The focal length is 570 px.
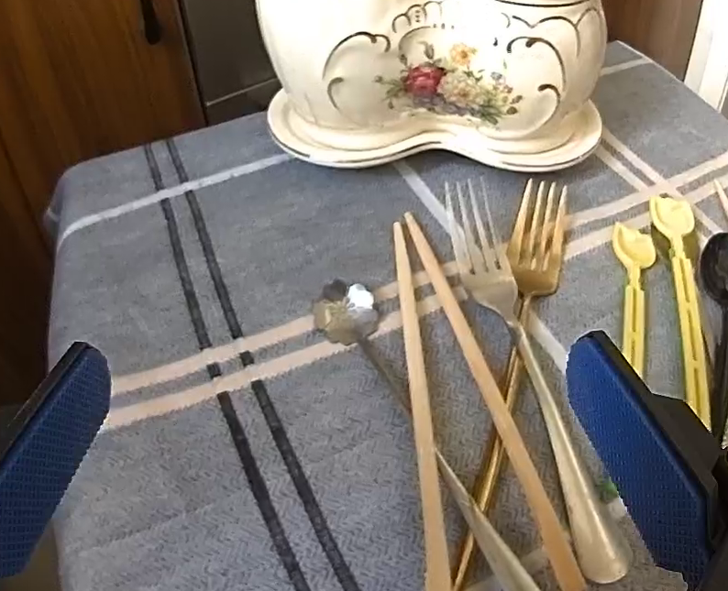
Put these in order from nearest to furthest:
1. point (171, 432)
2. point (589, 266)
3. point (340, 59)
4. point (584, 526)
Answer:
point (584, 526) < point (171, 432) < point (340, 59) < point (589, 266)

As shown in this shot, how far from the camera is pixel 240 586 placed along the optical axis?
0.567 feet

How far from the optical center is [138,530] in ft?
0.600

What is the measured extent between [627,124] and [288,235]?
0.225m

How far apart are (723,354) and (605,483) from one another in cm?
8.1

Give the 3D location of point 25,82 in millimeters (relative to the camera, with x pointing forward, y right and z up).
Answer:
(381, -282, 165)

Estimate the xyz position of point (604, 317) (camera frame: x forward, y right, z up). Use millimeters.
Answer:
(236, 106, -13)

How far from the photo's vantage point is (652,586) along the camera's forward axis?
16.1 centimetres

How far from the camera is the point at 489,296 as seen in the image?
24.3 cm

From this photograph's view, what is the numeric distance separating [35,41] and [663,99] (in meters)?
0.484

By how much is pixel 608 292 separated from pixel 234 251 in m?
0.179

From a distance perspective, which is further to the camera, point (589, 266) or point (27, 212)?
point (27, 212)

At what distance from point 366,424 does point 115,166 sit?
0.224 metres

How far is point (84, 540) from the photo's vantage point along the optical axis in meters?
0.178

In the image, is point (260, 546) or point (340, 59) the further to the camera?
point (340, 59)

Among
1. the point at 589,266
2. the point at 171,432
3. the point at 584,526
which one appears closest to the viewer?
the point at 584,526

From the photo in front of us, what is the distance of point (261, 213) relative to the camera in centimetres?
28.6

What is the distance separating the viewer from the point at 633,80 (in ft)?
1.164

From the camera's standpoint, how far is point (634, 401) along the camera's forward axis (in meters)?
0.088

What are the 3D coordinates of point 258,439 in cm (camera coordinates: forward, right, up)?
(20.8, -3.9, -5.6)

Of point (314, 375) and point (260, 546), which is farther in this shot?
point (314, 375)

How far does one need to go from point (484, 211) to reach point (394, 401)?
0.116m

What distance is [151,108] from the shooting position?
468 mm
